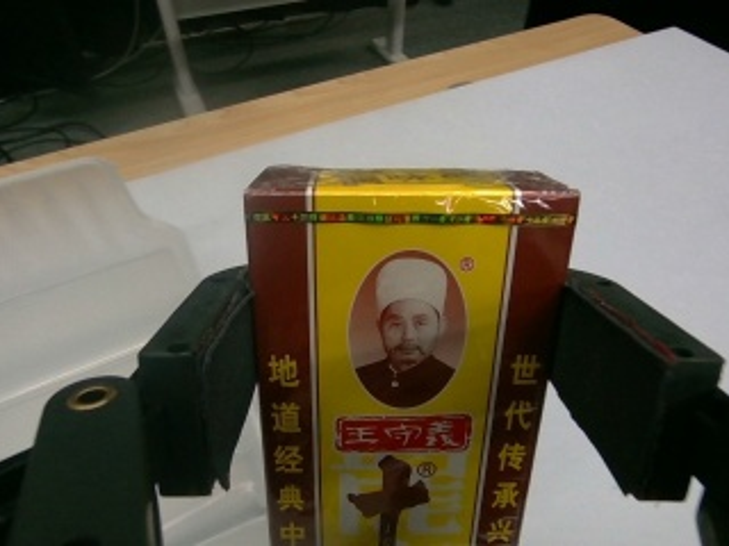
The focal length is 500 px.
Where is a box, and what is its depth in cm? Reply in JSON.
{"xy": [406, 260], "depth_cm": 8.5}
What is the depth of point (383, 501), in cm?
10.1
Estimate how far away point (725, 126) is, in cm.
39.2
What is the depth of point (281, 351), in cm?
9.0
